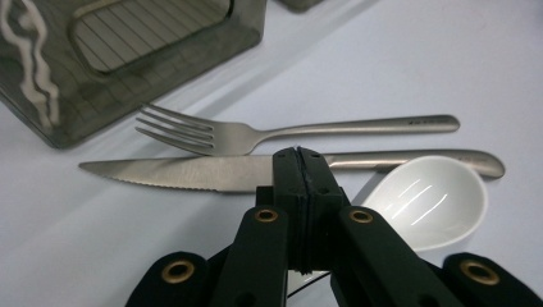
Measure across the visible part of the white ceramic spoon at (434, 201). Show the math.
Physical size ~ 5.1 cm
Edges: (395, 167), (469, 232)
Size in the image = sqrt((469 - 395)**2 + (232 - 167)**2) = 98 px
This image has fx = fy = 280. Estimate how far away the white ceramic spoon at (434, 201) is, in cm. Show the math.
Depth = focal length * physical size / size in the image = 280 * 5.1 / 98 = 14.6 cm
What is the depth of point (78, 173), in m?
0.139
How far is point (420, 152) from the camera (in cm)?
16.5
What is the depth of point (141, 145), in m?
0.151
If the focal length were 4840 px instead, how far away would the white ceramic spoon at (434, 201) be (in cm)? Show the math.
Depth = focal length * physical size / size in the image = 4840 * 5.1 / 98 = 251.9 cm
